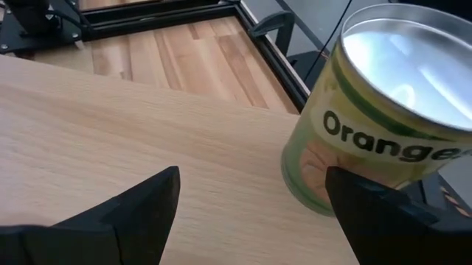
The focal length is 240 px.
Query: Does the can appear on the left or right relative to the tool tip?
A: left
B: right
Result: B
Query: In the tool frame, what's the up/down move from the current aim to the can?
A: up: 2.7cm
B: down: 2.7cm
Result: A
